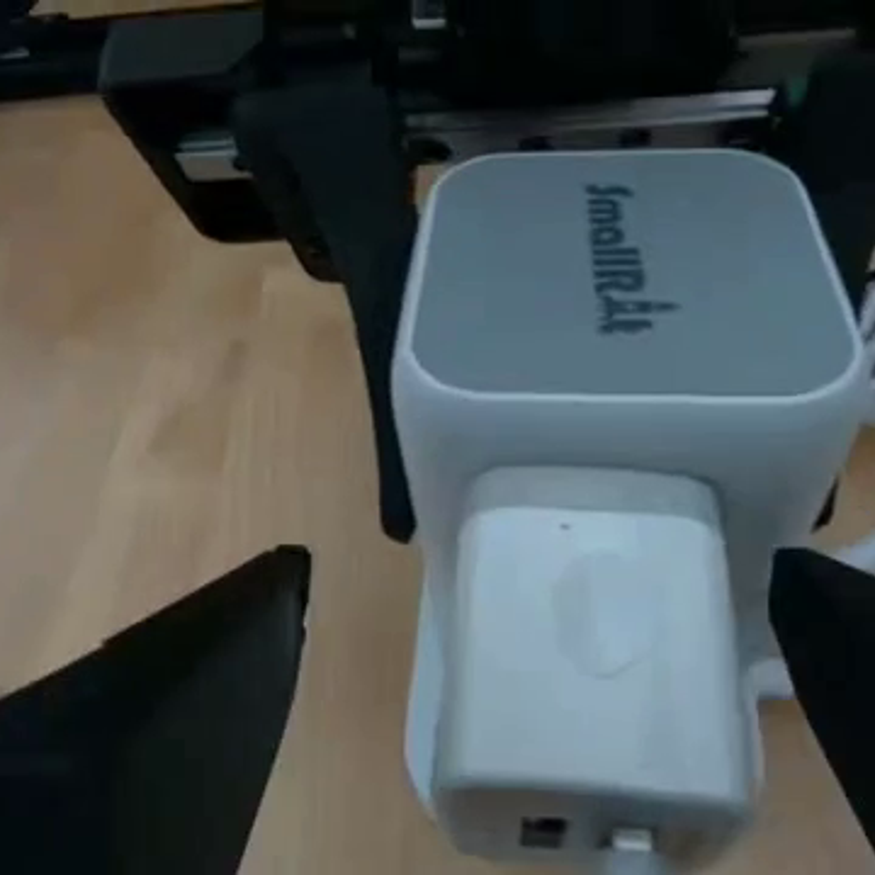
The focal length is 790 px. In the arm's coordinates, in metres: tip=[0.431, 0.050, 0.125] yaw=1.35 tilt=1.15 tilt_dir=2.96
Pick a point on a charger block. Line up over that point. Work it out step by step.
Charger block: at (584, 618)
Going straight down, the gripper lands at: (535, 583)
Offset right in the picture: about 0.004 m
Offset up in the picture: about -0.015 m
Picture right, in the arm's axes = (cos(yaw), sin(yaw)) = (cos(1.35), sin(1.35)) = (0.219, 0.976)
Picture up, in the arm's axes = (-sin(yaw), cos(yaw)) = (-0.976, 0.219)
Move = offset right * picture right + offset up * picture up = 0.004 * (0.219, 0.976) + (-0.015) * (-0.976, 0.219) = (0.016, 0.001) m
Goal = tip + move = (0.431, 0.050) + (0.016, 0.001) = (0.447, 0.051) m
Length of the move = sqrt(0.016^2 + 0.001^2) = 0.016 m
Lined up before the move (within 0.02 m)? 0.016 < 0.02, so yes
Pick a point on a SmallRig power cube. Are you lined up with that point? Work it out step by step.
SmallRig power cube: at (616, 244)
Going straight down, the gripper lands at: (535, 583)
Offset right in the picture: about 0.014 m
Offset up in the picture: about 0.036 m
Picture right, in the arm's axes = (cos(yaw), sin(yaw)) = (cos(1.35), sin(1.35)) = (0.219, 0.976)
Picture up, in the arm's axes = (-sin(yaw), cos(yaw)) = (-0.976, 0.219)
Move = offset right * picture right + offset up * picture up = 0.014 * (0.219, 0.976) + 0.036 * (-0.976, 0.219) = (-0.032, 0.022) m
Goal = tip + move = (0.431, 0.050) + (-0.032, 0.022) = (0.399, 0.072) m
Length of the move = sqrt((-0.032)^2 + 0.022^2) = 0.039 m
Lined up (within 0.02 m)? 0.039 >= 0.02, so no
